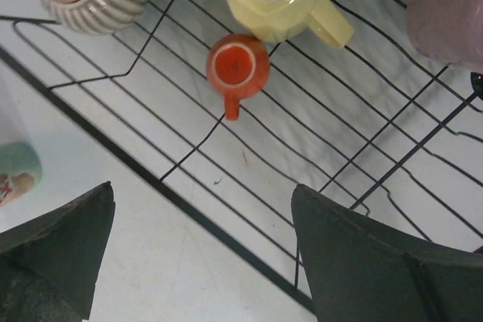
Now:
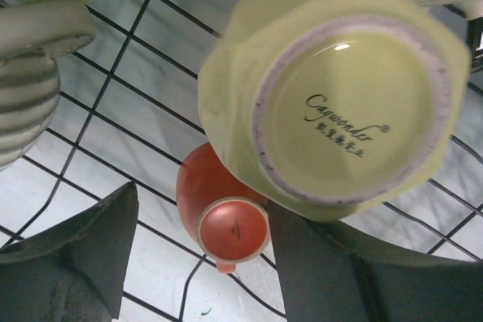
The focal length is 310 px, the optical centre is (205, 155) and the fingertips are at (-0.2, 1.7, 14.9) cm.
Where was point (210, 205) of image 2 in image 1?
[222, 48]
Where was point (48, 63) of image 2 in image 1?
out of view
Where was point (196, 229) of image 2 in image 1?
[212, 63]
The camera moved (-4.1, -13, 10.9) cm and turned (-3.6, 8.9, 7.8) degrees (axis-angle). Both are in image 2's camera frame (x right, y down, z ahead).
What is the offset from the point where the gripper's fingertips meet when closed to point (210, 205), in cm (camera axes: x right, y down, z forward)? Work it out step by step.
In image 1: (222, 48)
Lens distortion: small
Without the rotation = (222, 48) rotated by (3.6, -8.9, -7.8) degrees = (157, 27)
Shift in y = 27 - 205 = -178 px
Pixels from centre = 27 - 155 = -128 px
Depth = (focal length * move down - pixels from centre * move ahead) / shift = (310 * (-13) - (-128) * 10.9) / (-178) = (-4030 - (-1395.2)) / (-178) = -2634.8 / (-178) = 14.8 cm
Right of the camera = (x - centre x) * depth / focal length = (210 - 205) * 14.8 / 310 = 0.2 cm
Down from the camera = (y - centre y) * depth / focal length = (205 - 155) * 14.8 / 310 = 2.4 cm
From the fingertips = (right, down, depth) - fingertips = (0.2, 2.4, 14.8) - (-0.2, 1.7, 14.9) = (0.4, 0.7, -0.1) cm
Would the fingertips close on that exact spot? yes
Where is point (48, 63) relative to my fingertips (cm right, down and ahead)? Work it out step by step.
In image 1: out of view, so can't triangulate
Estimated depth ~ 15.8 cm
Right of the camera = (x - centre x) * depth / focal length = (48 - 205) * 15.8 / 310 = -8.0 cm
Down from the camera = (y - centre y) * depth / focal length = (63 - 155) * 15.8 / 310 = -4.7 cm
From the fingertips = (right, down, depth) - fingertips = (-8.0, -4.7, 15.8) - (-0.2, 1.7, 14.9) = (-7.8, -6.4, 0.9) cm
Would the fingertips close on that exact spot? no
